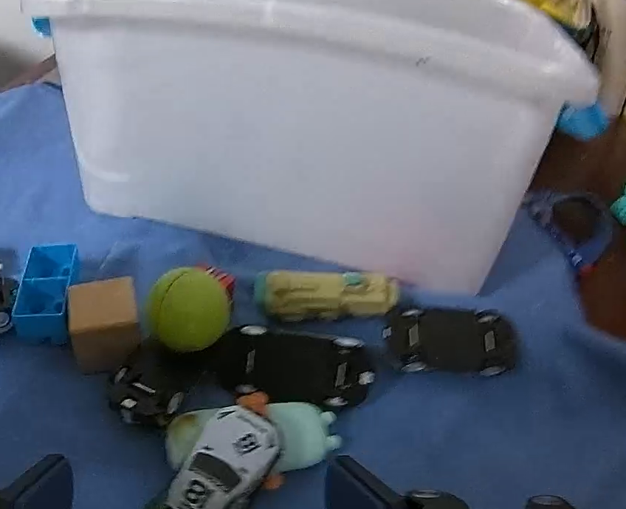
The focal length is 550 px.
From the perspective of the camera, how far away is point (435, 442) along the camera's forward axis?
8.47 inches

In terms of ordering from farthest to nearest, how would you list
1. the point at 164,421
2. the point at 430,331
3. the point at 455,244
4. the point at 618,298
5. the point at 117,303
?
the point at 618,298 → the point at 455,244 → the point at 430,331 → the point at 117,303 → the point at 164,421

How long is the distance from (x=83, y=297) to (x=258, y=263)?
0.099 m

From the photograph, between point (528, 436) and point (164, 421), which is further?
point (528, 436)

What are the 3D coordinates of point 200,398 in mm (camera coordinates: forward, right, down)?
(215, -45, 58)

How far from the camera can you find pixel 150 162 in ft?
0.906

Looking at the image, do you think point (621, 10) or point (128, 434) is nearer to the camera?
point (128, 434)

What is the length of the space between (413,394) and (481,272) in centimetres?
8.3

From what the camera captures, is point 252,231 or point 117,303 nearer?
point 117,303

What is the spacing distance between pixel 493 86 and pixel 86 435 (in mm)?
216

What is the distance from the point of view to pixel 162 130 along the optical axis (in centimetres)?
26.1

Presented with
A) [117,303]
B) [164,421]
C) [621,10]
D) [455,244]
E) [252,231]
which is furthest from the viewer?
[621,10]

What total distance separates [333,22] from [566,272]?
22.1 cm

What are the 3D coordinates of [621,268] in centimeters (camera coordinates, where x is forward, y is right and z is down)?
(35.5, 22.5, 0.2)

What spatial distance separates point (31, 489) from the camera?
3.49 inches

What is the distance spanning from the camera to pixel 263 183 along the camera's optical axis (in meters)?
0.271

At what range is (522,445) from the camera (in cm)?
22.0

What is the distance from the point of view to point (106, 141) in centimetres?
27.2

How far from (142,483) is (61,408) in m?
0.050

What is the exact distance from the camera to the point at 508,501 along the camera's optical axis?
0.199m

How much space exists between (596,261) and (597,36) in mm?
322

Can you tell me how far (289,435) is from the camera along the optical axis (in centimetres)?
19.7

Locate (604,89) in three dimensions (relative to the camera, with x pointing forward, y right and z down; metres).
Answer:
(0.606, 0.374, -0.216)
